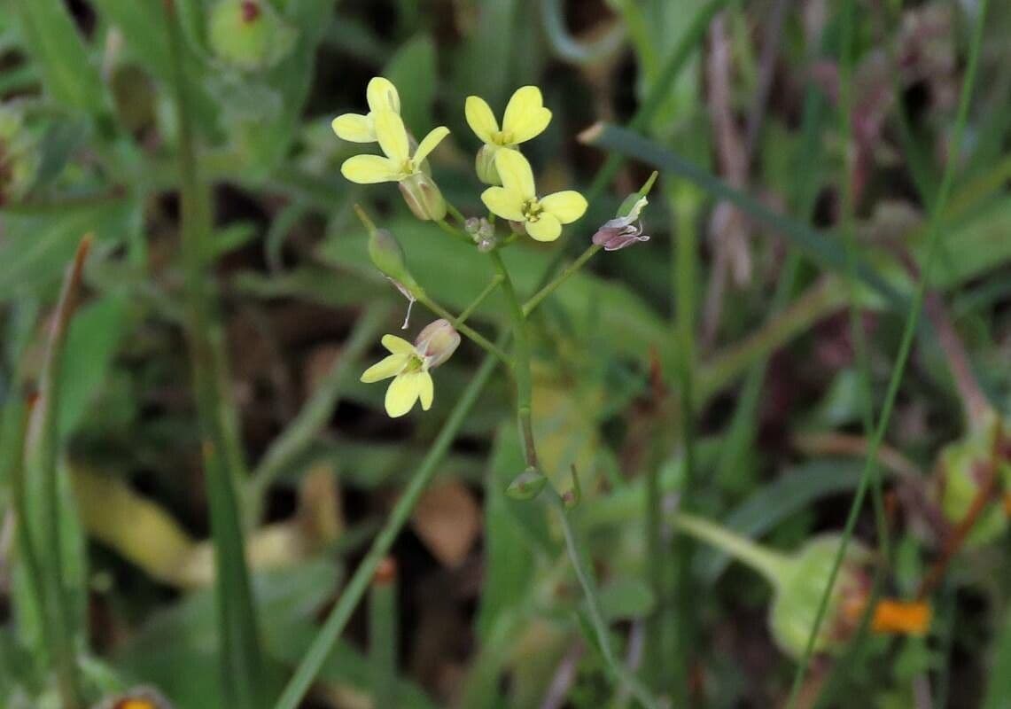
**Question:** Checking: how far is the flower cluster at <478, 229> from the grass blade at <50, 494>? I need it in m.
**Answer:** 0.06m

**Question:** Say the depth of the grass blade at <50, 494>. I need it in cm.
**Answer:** 16cm

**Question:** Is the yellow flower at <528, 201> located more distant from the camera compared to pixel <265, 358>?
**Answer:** no

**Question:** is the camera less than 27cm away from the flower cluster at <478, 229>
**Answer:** yes

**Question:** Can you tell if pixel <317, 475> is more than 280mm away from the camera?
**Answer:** no

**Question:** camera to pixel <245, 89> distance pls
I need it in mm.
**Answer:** 172mm

